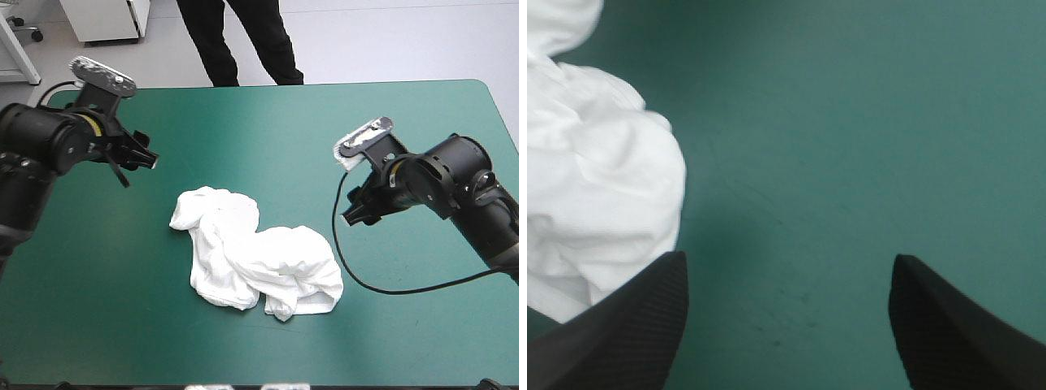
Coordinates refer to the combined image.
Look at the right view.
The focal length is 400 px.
(1) How should I move, left or right, to get my gripper in line with the T-shirt @ (x=592, y=179)?
Solution: left
(2) Estimate the distance between the camera and the T-shirt @ (x=592, y=179). Measure in centimeters. Leave out the unit.
Solution: 26.5
